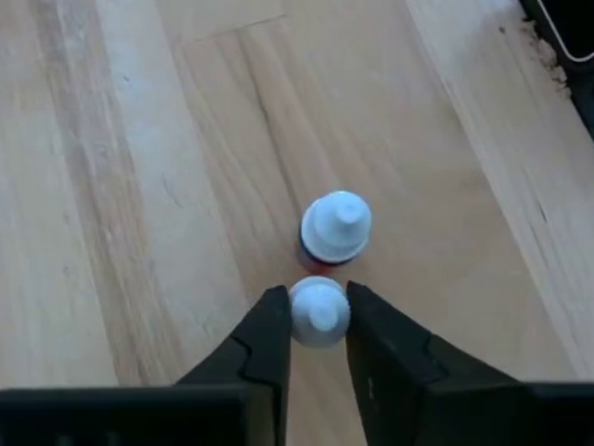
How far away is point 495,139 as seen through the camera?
15.2 centimetres

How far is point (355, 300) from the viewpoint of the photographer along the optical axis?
96mm

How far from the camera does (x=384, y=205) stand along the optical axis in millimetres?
143

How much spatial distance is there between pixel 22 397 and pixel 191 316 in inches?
3.84

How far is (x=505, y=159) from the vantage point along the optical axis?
5.92 inches

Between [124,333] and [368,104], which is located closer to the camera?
[124,333]

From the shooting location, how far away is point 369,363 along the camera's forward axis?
0.08 metres

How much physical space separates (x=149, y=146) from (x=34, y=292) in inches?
2.48

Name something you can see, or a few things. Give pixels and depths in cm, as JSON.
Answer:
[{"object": "orange bottle", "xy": [337, 232], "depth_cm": 9.5}]

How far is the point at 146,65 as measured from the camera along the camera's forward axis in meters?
0.15

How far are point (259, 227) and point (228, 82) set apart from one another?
0.06 metres

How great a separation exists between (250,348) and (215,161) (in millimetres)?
88

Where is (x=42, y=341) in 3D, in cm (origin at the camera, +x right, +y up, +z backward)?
(-8.3, -3.9, -12.5)

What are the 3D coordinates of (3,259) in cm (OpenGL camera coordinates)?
(-10.0, -1.2, -13.0)

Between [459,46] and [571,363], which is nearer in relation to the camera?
[571,363]

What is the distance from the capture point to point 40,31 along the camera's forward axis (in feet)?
0.49

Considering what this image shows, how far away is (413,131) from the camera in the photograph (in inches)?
5.92

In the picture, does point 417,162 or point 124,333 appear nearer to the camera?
point 124,333
